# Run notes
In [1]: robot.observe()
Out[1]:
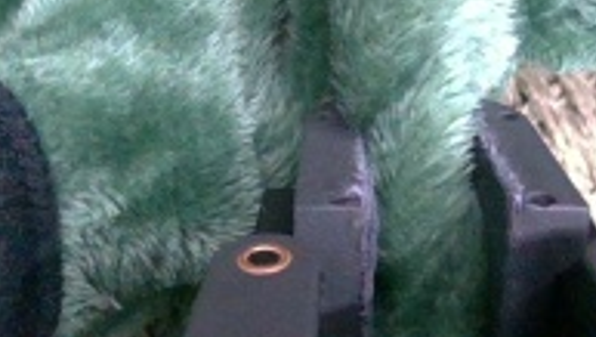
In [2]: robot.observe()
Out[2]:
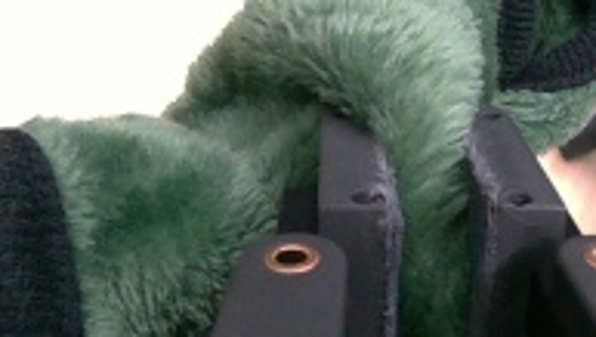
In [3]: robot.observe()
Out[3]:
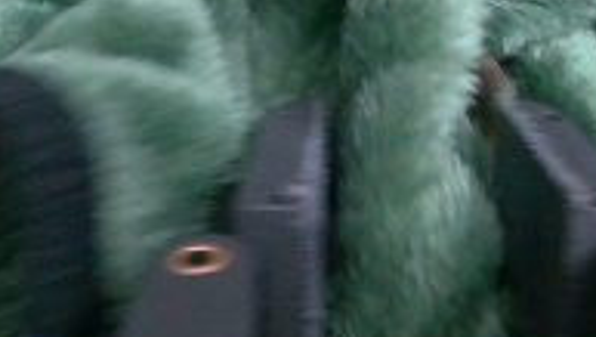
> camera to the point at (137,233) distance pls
Approx. 87 millimetres
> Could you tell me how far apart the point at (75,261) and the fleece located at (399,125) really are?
Approx. 43 millimetres
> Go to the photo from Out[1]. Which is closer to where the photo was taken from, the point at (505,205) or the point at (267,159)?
The point at (505,205)
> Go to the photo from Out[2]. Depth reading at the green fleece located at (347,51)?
Approx. 98 millimetres
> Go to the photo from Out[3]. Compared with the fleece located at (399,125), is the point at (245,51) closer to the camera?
No
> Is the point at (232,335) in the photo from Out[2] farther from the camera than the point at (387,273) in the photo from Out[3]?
No
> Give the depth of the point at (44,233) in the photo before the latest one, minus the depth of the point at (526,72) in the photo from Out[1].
-60 millimetres
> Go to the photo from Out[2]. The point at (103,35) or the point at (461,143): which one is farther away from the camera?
The point at (103,35)
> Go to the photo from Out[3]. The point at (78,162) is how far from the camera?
Approx. 83 millimetres
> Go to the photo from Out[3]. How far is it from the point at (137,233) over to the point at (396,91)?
Approx. 38 millimetres
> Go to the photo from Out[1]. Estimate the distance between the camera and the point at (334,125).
Approx. 97 millimetres
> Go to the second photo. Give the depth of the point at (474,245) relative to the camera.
Approx. 87 millimetres
